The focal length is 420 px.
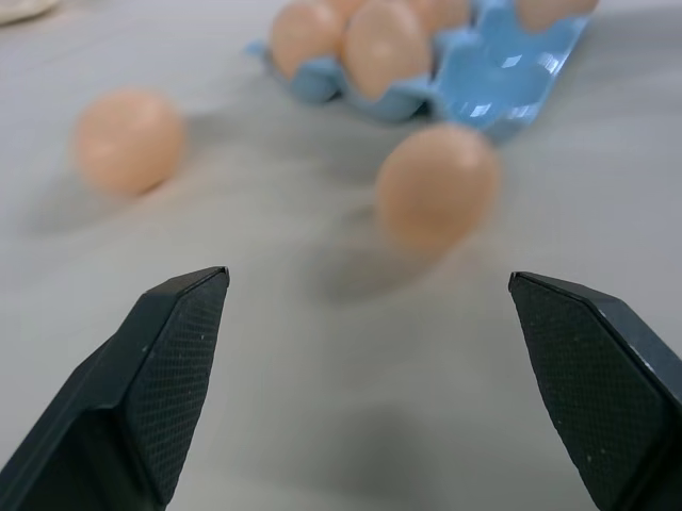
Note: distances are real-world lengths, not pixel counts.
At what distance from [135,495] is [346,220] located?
0.119 meters

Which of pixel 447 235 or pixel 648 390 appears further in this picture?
pixel 447 235

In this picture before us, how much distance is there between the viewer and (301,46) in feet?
0.650

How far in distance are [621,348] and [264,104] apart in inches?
8.44

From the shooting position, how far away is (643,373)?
61mm

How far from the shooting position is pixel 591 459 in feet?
0.231

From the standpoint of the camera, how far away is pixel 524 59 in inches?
8.28

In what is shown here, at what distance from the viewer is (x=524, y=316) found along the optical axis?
9.7cm

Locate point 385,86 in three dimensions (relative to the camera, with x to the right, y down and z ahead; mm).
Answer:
(20, -79, 194)

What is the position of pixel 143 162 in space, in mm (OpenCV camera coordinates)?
(-81, -39, 172)

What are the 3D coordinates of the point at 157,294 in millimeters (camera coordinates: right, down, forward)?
(-33, 7, 76)

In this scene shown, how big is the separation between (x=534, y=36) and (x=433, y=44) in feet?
0.219

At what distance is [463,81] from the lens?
195mm

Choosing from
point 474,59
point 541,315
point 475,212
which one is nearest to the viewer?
point 541,315

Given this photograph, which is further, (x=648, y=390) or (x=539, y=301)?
(x=539, y=301)

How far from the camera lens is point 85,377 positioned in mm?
60

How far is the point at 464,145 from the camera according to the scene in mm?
140

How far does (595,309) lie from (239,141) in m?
0.182

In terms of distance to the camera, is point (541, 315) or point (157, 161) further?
point (157, 161)

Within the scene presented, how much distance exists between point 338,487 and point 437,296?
0.218ft

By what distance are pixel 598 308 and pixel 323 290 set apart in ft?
0.282

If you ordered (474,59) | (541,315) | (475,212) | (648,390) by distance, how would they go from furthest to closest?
(474,59), (475,212), (541,315), (648,390)

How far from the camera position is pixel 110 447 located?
58mm
